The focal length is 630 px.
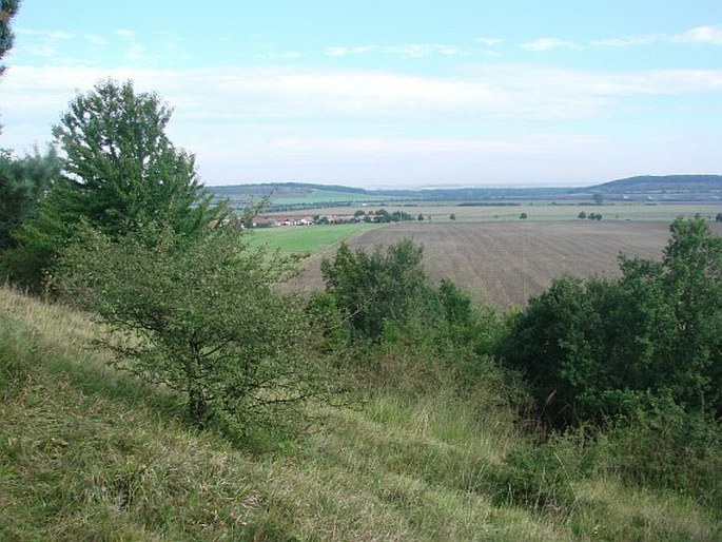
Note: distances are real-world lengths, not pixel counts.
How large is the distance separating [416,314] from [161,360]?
812 inches

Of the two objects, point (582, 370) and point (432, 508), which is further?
point (582, 370)

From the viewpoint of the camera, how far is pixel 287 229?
5331 cm

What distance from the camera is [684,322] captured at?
20.8 metres

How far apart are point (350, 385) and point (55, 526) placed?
3279mm

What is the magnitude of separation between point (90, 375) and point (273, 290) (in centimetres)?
190

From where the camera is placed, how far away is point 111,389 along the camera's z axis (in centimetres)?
593

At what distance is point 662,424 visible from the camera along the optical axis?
1195 cm

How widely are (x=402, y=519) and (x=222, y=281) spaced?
2.58 metres

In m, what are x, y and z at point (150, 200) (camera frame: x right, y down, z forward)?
(-6.44, -2.14, 19.38)

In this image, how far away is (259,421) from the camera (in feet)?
18.7

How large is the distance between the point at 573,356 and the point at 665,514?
44.5 ft

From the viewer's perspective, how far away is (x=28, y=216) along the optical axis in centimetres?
2327

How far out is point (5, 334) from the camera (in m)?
6.34

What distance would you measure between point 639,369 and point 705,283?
4.11 meters

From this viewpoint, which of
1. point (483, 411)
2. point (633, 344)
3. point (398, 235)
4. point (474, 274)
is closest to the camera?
point (483, 411)

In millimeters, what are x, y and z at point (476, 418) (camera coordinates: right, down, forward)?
(2081, 2639, 11383)

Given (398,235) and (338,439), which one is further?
(398,235)

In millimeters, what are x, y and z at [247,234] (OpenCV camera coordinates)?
(-1421, -454, 7918)

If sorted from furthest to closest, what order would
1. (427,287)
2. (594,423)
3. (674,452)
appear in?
1. (427,287)
2. (594,423)
3. (674,452)

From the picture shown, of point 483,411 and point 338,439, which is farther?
point 483,411

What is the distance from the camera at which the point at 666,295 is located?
21.2 meters

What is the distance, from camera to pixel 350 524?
4.22 metres
